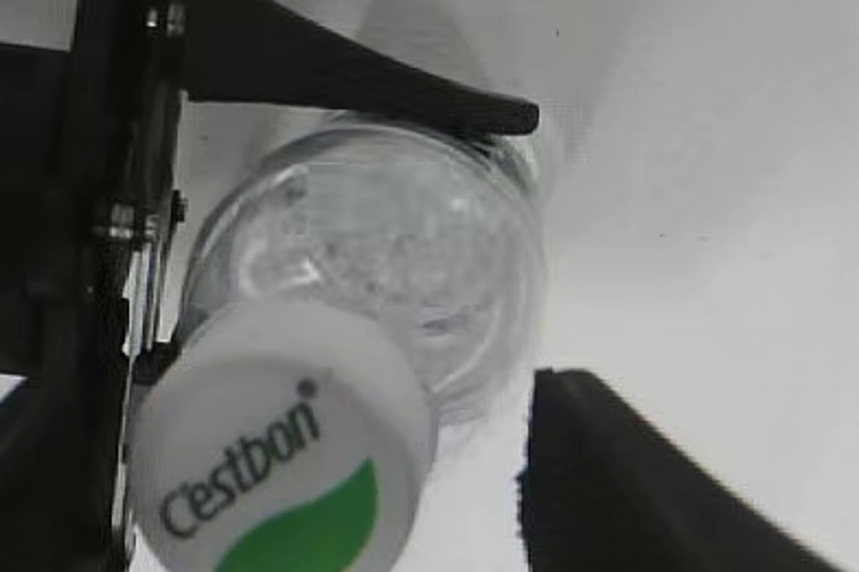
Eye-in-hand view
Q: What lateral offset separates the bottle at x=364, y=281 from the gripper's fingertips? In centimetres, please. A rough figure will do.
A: Right 1 centimetre
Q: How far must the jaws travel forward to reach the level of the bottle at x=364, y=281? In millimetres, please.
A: 51 millimetres
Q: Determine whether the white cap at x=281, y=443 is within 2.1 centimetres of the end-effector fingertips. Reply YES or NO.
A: YES
